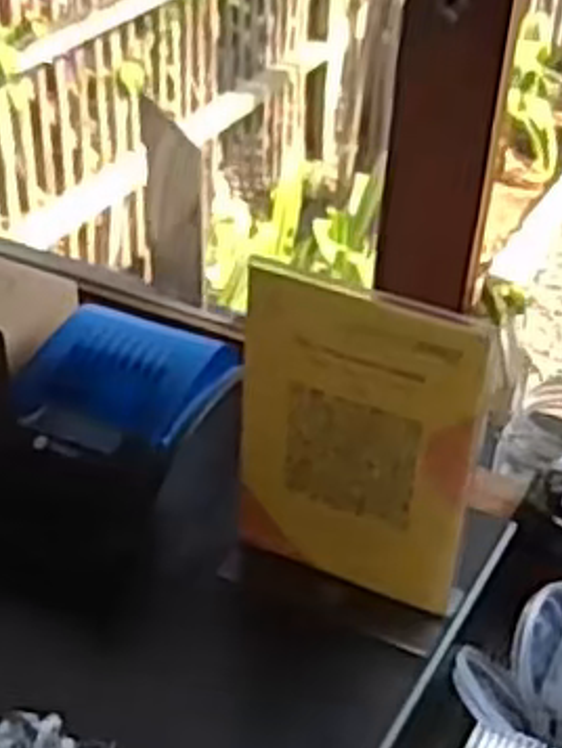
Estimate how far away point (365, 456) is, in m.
0.709
